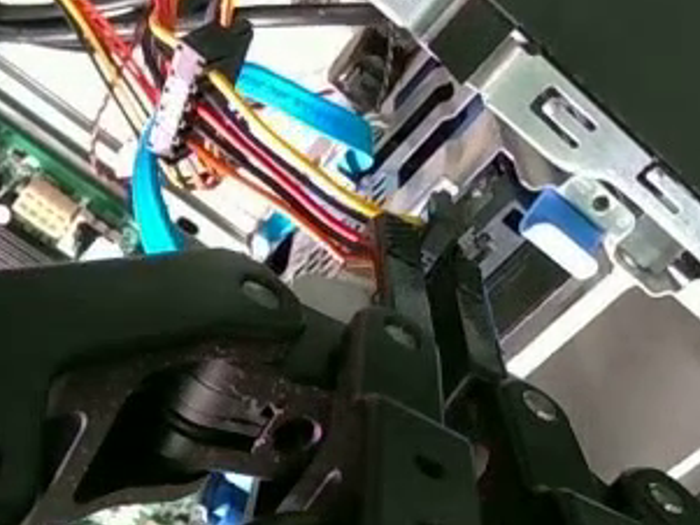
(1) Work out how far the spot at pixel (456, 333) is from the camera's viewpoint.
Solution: 14.5 cm.
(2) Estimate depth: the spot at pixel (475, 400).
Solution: 13.3 cm.
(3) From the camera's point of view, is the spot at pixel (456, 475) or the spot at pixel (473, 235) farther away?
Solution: The spot at pixel (473, 235).
